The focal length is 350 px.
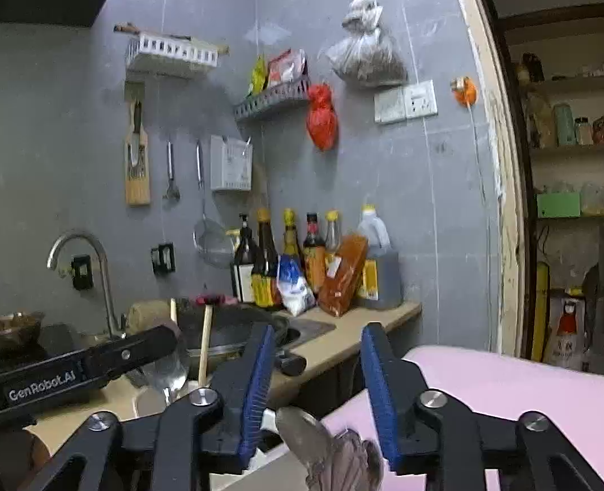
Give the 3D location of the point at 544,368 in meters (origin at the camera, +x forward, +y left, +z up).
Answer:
(0.363, -0.325, -0.168)

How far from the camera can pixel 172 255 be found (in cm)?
87.8

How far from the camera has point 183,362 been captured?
226mm

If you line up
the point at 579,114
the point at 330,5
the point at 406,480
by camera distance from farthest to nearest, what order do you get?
the point at 579,114, the point at 330,5, the point at 406,480

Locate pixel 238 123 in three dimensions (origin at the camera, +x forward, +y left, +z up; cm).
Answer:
(109.0, 21.3, 40.1)

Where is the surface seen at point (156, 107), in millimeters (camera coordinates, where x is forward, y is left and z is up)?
(876, 416, 389)

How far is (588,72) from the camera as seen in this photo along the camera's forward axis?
4.198ft

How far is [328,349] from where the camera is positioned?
611 millimetres

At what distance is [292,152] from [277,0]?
0.60 m

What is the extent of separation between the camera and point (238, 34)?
3.542 ft

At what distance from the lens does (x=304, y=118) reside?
3.359ft

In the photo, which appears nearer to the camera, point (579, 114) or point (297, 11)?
point (297, 11)

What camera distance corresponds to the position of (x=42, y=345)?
1.619 feet

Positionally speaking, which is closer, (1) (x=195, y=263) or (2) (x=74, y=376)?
(2) (x=74, y=376)

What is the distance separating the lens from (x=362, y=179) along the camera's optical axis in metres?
0.91

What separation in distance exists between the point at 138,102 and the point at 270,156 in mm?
475

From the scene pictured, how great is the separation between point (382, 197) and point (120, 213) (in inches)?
26.85

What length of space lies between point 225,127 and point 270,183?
0.24 metres

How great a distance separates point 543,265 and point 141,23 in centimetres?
194.3

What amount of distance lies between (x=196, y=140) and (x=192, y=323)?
582 mm

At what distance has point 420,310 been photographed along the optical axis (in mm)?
841

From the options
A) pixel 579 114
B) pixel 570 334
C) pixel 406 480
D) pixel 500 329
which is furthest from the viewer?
pixel 579 114
